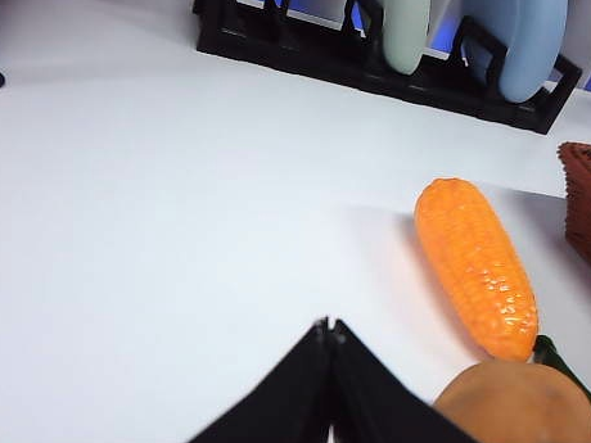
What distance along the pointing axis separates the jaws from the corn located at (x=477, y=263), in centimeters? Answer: 17 centimeters
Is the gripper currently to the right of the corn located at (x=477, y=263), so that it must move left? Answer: no
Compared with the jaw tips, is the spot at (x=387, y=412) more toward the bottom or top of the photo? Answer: bottom
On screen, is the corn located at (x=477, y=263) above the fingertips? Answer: yes
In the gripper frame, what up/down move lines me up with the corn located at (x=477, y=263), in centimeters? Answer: down: 6 centimeters
